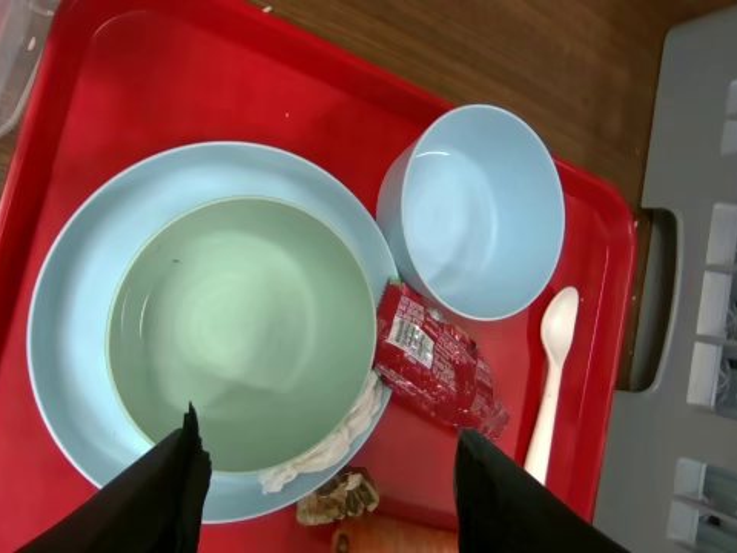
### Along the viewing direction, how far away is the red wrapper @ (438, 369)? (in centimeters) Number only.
28.6

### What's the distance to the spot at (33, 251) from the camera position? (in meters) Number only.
0.213

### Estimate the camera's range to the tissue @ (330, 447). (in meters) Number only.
0.252

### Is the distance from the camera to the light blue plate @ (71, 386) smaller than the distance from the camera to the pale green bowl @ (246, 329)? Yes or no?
Yes.

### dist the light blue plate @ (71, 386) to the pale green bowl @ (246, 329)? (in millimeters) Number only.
86

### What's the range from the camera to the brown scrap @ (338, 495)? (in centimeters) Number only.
26.9

